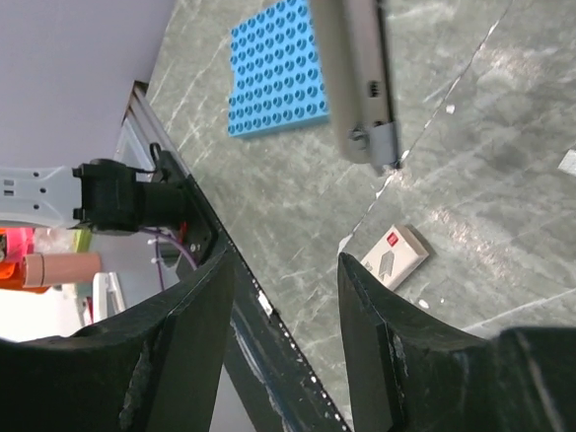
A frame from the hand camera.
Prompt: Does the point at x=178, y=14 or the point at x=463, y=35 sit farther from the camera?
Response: The point at x=178, y=14

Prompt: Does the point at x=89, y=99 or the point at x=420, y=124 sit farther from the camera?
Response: The point at x=89, y=99

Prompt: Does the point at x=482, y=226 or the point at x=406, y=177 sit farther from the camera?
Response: The point at x=406, y=177

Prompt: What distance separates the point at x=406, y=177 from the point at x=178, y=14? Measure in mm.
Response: 490 mm

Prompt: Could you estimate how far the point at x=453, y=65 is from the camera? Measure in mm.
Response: 271 mm

